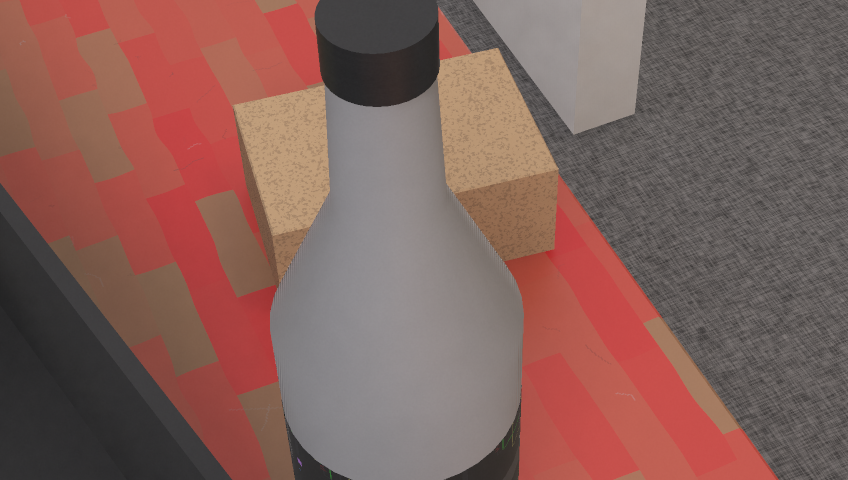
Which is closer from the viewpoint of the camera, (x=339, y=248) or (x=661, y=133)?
(x=339, y=248)

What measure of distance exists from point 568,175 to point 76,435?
1352 mm

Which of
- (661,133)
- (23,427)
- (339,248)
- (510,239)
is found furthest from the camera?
(661,133)

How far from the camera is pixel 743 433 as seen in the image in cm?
63.7

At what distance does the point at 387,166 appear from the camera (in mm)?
379

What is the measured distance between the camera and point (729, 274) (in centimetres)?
181.9

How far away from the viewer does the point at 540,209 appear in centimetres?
68.4

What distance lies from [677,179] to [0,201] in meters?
1.443

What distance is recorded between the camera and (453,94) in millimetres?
702

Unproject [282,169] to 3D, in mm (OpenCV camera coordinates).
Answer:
(-64, -32, 672)

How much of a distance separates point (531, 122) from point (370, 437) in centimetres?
28.8

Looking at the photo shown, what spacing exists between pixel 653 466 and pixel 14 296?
0.924ft

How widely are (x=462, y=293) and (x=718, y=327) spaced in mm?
1396

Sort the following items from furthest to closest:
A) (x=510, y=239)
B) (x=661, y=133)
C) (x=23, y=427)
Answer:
1. (x=661, y=133)
2. (x=510, y=239)
3. (x=23, y=427)

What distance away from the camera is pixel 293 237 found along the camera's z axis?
2.135ft

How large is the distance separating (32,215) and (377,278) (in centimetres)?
37.7

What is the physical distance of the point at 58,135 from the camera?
771 mm

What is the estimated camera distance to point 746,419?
1677mm

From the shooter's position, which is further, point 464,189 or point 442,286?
point 464,189

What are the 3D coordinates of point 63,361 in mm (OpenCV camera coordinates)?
(-148, 50, 614)

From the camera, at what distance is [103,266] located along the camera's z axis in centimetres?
71.0

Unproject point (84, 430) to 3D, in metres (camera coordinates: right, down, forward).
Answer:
(-0.146, 0.082, 0.642)
